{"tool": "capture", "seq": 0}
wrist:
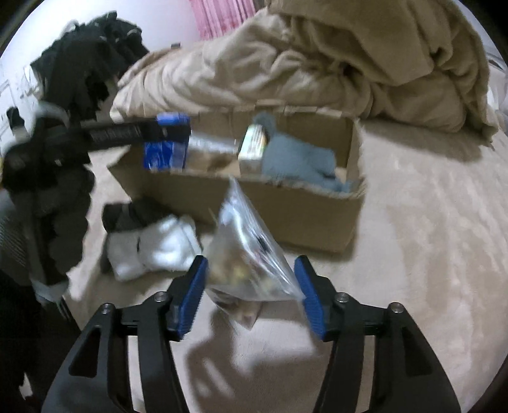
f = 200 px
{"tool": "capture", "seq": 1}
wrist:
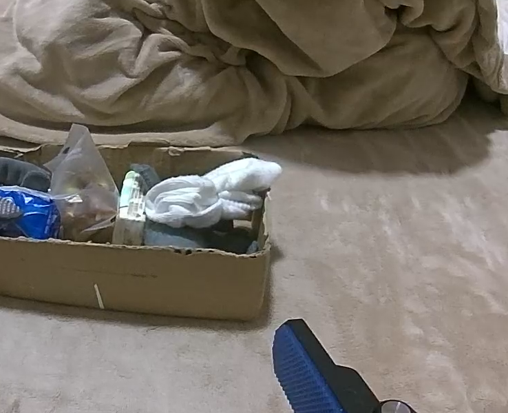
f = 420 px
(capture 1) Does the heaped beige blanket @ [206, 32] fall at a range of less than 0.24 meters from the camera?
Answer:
No.
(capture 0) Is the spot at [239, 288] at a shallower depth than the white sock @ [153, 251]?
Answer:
Yes.
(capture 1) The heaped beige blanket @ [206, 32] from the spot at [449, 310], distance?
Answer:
0.393 meters.
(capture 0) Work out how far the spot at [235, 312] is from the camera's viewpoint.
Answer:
0.128 meters.
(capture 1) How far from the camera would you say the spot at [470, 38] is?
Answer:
0.485 meters.
